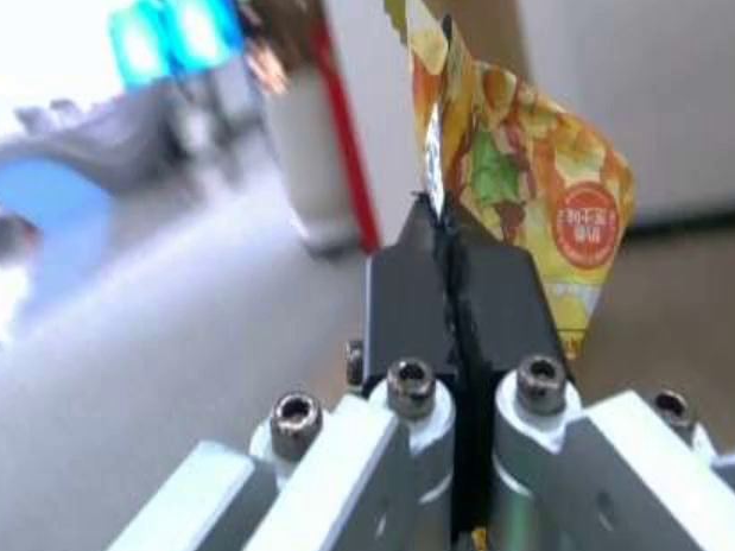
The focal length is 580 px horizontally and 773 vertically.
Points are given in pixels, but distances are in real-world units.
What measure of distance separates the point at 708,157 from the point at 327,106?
109.0 centimetres

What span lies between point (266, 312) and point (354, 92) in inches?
28.33

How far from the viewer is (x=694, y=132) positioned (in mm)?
1149

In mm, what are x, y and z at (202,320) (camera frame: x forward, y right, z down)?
(2170, -613, 122)

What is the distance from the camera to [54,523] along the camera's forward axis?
52.00 inches

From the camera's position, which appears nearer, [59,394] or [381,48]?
[381,48]

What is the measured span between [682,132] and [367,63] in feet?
2.512

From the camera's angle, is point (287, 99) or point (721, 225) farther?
point (287, 99)

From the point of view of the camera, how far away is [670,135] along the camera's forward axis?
1174mm

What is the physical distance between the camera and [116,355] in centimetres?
219.6

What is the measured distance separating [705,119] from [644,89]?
0.128 metres

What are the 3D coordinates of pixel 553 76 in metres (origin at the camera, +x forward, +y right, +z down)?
(1.265, 0.423, -0.338)

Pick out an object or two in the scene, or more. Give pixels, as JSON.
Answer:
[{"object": "crumpled yellow-orange snack wrapper", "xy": [509, 164]}]

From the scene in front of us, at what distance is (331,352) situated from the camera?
59.55 inches

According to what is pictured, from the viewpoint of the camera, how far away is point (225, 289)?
2.431 m

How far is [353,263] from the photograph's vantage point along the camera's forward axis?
206.6cm

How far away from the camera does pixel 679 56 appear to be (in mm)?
1125
